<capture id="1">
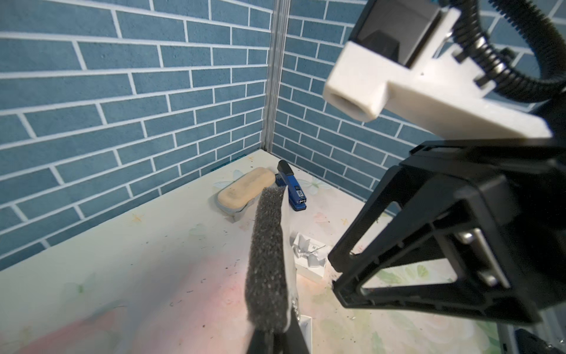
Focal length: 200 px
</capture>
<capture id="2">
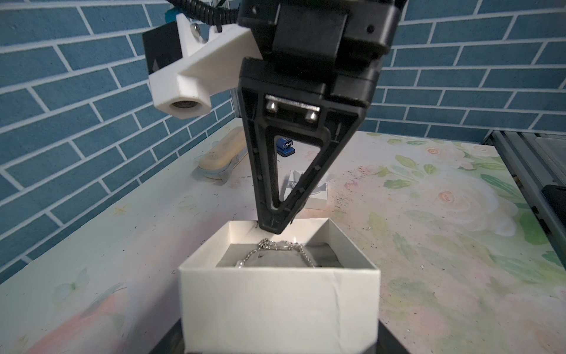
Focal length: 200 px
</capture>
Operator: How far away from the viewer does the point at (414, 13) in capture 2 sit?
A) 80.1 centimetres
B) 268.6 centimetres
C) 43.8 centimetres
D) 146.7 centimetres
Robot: C)
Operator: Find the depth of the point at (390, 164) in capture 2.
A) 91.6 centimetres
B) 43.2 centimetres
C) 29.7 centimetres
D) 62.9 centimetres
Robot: B)
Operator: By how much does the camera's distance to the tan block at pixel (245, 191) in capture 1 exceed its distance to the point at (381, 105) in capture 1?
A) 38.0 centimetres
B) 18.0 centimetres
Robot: A)
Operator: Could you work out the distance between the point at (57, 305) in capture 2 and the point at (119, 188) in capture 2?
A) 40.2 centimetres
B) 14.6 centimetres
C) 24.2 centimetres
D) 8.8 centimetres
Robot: C)
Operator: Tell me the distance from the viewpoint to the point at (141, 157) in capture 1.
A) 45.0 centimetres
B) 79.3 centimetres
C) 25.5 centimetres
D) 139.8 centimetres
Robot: A)
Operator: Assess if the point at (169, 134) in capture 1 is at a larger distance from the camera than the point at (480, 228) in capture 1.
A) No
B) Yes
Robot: B)
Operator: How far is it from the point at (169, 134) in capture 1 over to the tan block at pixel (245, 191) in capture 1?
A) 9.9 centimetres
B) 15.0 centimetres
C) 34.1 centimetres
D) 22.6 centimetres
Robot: D)
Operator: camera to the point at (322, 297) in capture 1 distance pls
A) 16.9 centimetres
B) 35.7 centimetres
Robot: B)
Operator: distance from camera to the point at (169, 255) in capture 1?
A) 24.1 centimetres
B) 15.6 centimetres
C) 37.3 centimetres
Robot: C)
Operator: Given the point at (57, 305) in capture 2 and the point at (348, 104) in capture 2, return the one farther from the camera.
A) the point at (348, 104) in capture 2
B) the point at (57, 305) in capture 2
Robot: B)
